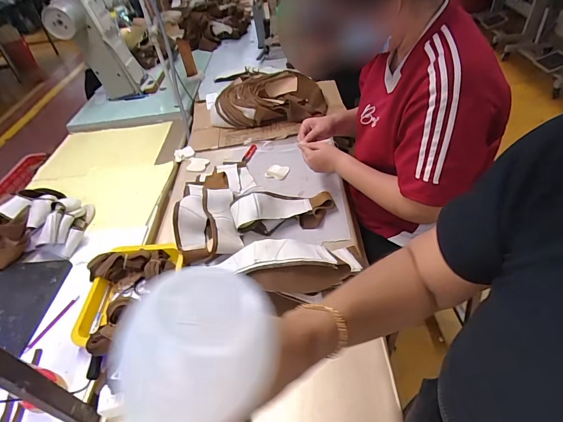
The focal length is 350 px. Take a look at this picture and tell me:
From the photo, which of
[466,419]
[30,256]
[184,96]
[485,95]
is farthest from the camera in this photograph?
[184,96]

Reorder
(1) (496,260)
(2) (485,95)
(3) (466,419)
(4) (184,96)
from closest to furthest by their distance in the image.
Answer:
1. (3) (466,419)
2. (1) (496,260)
3. (2) (485,95)
4. (4) (184,96)

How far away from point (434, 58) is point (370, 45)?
429mm

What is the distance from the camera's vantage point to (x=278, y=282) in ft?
2.220

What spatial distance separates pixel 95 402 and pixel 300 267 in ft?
1.428

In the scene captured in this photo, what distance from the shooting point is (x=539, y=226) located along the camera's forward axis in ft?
0.701

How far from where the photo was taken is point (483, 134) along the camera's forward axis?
65.1 centimetres

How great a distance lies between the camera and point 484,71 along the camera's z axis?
0.617 meters

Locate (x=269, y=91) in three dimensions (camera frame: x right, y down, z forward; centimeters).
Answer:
(-4.6, -43.9, 127.0)

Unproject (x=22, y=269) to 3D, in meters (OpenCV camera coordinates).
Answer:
(-0.639, 0.145, 0.854)

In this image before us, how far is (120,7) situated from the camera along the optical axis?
1.546 meters

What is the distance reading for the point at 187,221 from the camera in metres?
0.876

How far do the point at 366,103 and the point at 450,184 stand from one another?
33.7 cm

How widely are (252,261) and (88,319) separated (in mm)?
373

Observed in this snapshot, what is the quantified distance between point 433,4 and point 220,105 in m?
0.754

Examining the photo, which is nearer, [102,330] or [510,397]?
[510,397]

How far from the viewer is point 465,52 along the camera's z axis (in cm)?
61.4

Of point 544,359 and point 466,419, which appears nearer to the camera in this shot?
point 544,359

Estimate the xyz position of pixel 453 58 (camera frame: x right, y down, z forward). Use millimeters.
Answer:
(308, -274, 619)

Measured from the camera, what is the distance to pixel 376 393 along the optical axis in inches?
23.33

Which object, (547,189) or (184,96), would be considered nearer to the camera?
(547,189)

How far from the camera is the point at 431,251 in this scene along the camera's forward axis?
0.354 meters

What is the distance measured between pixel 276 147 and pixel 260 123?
0.155m
